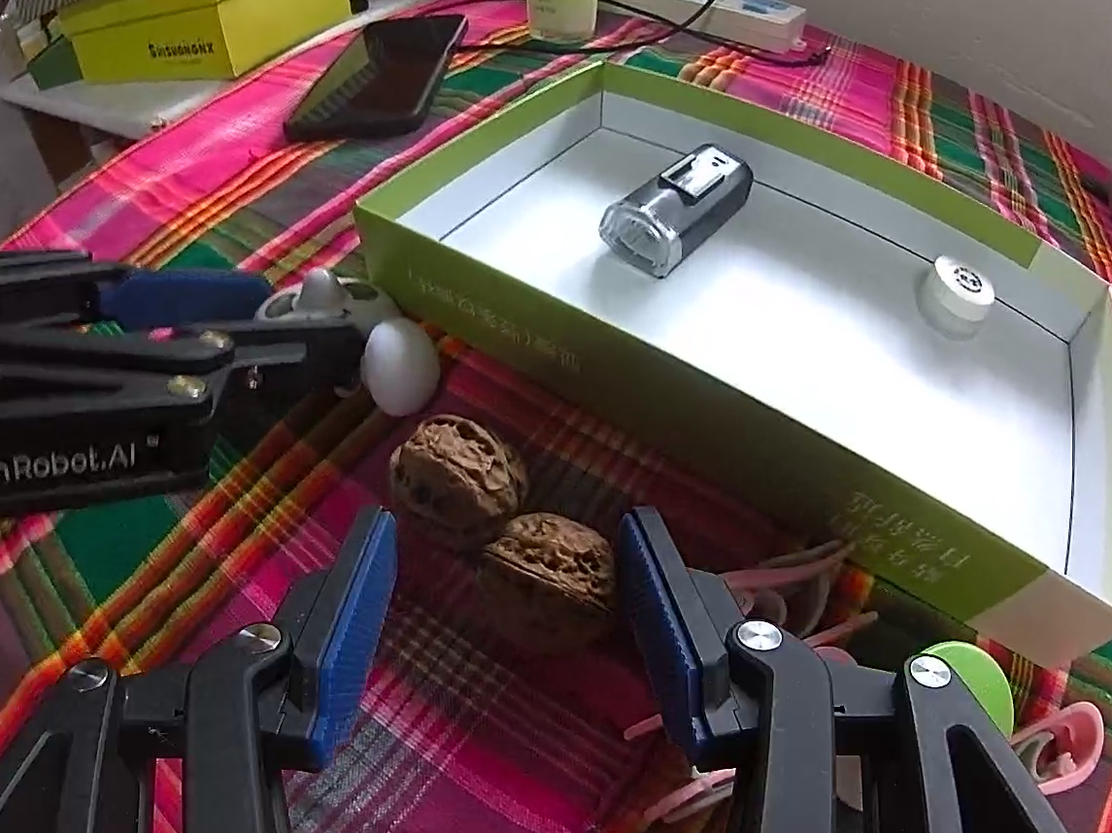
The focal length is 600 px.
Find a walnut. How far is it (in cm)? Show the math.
Pixel: (454, 473)
Opposite edges: (407, 440), (508, 519)
Size in the image = sqrt((508 - 407)^2 + (519 - 440)^2) = 128 px
True size: about 2.8 cm
Distance = focal length * true size / size in the image = 600 * 2.8 / 128 = 13.1 cm
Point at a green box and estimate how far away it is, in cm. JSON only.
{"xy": [978, 468], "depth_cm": 13.5}
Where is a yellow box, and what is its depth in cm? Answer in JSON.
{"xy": [217, 16], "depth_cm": 32.8}
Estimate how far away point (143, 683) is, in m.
0.07
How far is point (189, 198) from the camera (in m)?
0.25
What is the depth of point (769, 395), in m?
0.16
